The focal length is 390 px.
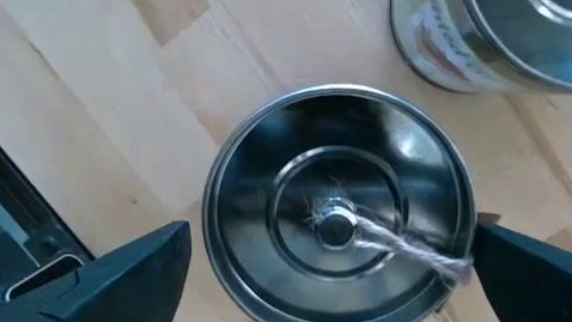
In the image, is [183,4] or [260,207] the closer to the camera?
[260,207]

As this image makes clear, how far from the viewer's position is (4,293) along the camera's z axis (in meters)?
0.170

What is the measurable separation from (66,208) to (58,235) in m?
0.015

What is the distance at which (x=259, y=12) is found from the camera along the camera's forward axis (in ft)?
0.596

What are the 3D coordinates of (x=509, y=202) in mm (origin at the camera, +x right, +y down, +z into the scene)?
(110, 21, 185)

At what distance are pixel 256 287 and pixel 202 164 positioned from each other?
0.323ft

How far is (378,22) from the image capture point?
177mm

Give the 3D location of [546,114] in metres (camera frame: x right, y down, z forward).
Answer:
(0.122, -0.022, 0.176)

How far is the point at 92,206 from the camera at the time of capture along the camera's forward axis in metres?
0.208

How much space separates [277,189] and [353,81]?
0.091 meters

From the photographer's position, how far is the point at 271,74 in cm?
18.6

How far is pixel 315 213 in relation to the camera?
111 millimetres

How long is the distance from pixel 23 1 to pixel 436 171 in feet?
0.676

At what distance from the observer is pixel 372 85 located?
18.4 cm

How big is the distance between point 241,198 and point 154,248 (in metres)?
0.032

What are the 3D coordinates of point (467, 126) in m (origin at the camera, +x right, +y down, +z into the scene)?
(0.086, -0.016, 0.181)

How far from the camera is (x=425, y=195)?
0.108 m

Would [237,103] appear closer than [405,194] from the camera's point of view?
No

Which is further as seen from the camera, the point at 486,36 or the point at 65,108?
the point at 65,108

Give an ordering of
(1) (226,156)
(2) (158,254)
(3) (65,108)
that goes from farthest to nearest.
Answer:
(3) (65,108) → (1) (226,156) → (2) (158,254)

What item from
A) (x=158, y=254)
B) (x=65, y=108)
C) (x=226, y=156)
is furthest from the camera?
(x=65, y=108)

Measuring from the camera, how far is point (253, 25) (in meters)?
0.183

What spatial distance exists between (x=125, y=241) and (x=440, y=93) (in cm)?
17.8
